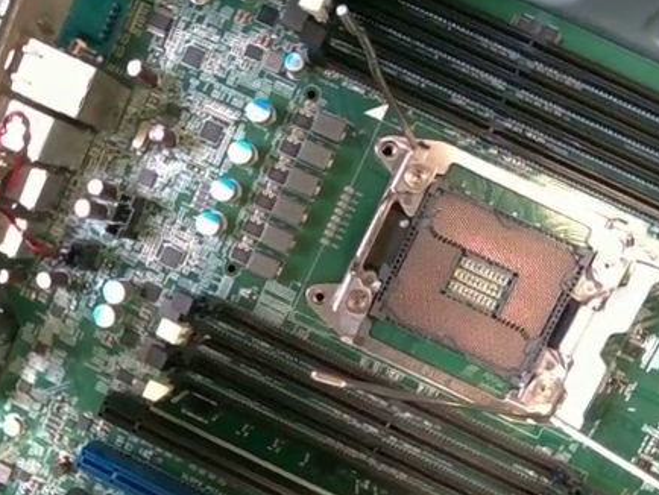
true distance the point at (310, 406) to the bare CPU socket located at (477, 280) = 7 cm
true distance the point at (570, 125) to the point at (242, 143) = 11 cm
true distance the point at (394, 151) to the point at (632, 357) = 11 cm
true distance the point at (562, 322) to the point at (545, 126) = 7 cm
